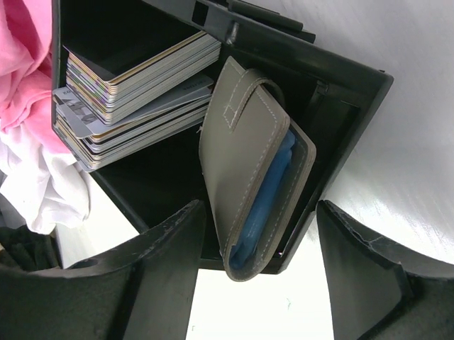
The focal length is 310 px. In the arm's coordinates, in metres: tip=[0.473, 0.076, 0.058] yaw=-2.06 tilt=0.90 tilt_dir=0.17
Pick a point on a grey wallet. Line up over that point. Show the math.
Grey wallet: at (248, 123)
Where the gripper would land: (259, 205)
Gap right in the image ≈ -0.002 m
Gap up in the image ≈ 0.040 m
Image right, in the arm's axes = (cos(yaw), sin(yaw)) = (cos(-2.06), sin(-2.06)) = (-0.470, -0.883)
Image up, in the arm's axes = (-sin(yaw), cos(yaw)) = (0.883, -0.470)
Move = gap right * image right + gap up * image up = -0.002 * (-0.470, -0.883) + 0.040 * (0.883, -0.470) = (0.036, -0.017) m
Goal = tip + move = (0.473, 0.076) + (0.036, -0.017) = (0.509, 0.059) m
Length of the move = sqrt(0.036^2 + (-0.017)^2) = 0.040 m
Lined up before the move (within 0.02 m)? 0.040 >= 0.02, so no
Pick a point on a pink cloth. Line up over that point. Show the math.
Pink cloth: at (6, 25)
Where the gripper would land: (259, 205)
Gap right in the image ≈ -0.209 m
Gap up in the image ≈ 0.105 m
Image right, in the arm's axes = (cos(yaw), sin(yaw)) = (cos(-2.06), sin(-2.06)) = (-0.470, -0.883)
Image up, in the arm's axes = (-sin(yaw), cos(yaw)) = (0.883, -0.470)
Move = gap right * image right + gap up * image up = -0.209 * (-0.470, -0.883) + 0.105 * (0.883, -0.470) = (0.191, 0.135) m
Goal = tip + move = (0.473, 0.076) + (0.191, 0.135) = (0.664, 0.211) m
Length of the move = sqrt(0.191^2 + 0.135^2) = 0.234 m
Lined up before the move (within 0.02 m)? 0.234 >= 0.02, so no
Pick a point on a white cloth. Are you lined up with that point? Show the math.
White cloth: at (44, 188)
Where the gripper would land: (259, 205)
Gap right in the image ≈ -0.293 m
Gap up in the image ≈ -0.041 m (as if seen from straight overhead; perspective puts the point's pixel above the landing spot)
Image right, in the arm's axes = (cos(yaw), sin(yaw)) = (cos(-2.06), sin(-2.06)) = (-0.470, -0.883)
Image up, in the arm's axes = (-sin(yaw), cos(yaw)) = (0.883, -0.470)
Move = gap right * image right + gap up * image up = -0.293 * (-0.470, -0.883) + (-0.041) * (0.883, -0.470) = (0.102, 0.278) m
Goal = tip + move = (0.473, 0.076) + (0.102, 0.278) = (0.575, 0.354) m
Length of the move = sqrt(0.102^2 + 0.278^2) = 0.296 m
Lined up (within 0.02 m)? 0.296 >= 0.02, so no
